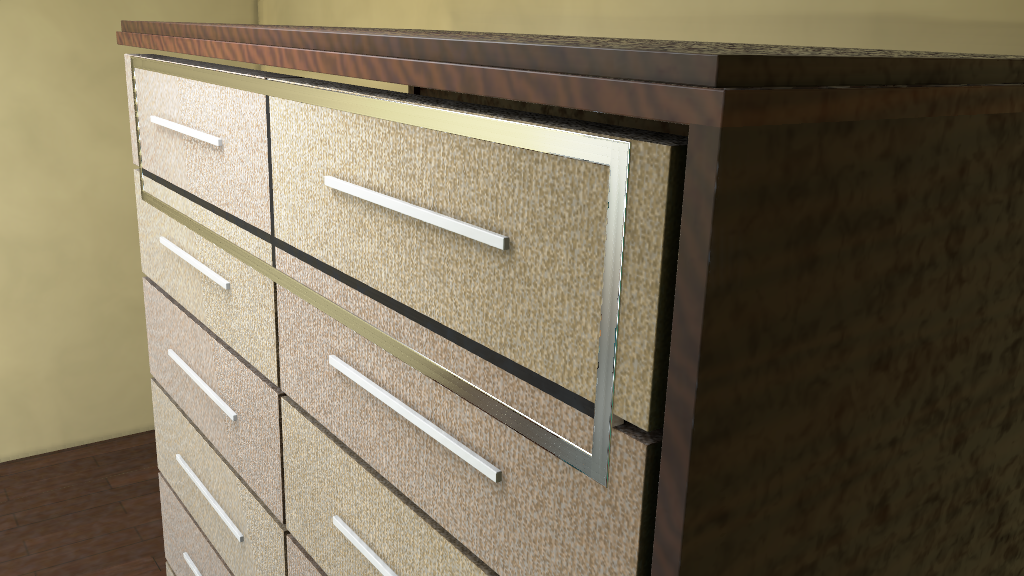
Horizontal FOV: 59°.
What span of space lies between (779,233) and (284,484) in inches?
53.18

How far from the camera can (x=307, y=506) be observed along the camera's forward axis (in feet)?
5.960

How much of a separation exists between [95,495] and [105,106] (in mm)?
1798

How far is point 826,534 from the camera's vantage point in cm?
110.2

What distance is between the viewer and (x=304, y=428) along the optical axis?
1.772 metres

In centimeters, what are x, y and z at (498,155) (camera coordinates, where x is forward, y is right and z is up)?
(111.6, -1.7, 16.2)

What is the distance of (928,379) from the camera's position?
1.156m

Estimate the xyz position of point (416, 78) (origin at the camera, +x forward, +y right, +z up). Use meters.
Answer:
(1.240, -0.130, 0.285)

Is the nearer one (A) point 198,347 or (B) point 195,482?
(A) point 198,347

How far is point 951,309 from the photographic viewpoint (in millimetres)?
1147

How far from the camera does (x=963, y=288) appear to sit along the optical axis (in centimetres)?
115.2

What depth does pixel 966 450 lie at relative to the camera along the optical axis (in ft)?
4.164

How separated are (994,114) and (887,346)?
308 millimetres

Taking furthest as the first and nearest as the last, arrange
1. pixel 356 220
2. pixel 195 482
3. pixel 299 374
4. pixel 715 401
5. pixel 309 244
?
pixel 195 482 > pixel 299 374 > pixel 309 244 > pixel 356 220 > pixel 715 401

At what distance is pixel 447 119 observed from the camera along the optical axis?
1196 mm

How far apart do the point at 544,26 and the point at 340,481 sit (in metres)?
1.643

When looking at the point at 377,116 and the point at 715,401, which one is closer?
the point at 715,401

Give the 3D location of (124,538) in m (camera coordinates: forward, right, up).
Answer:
(3.794, -1.612, -1.042)

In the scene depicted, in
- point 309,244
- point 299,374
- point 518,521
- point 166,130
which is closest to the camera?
point 518,521

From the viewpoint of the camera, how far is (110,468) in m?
4.373

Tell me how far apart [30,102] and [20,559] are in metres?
1.981

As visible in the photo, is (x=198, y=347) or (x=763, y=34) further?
(x=198, y=347)

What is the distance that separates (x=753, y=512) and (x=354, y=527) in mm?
861
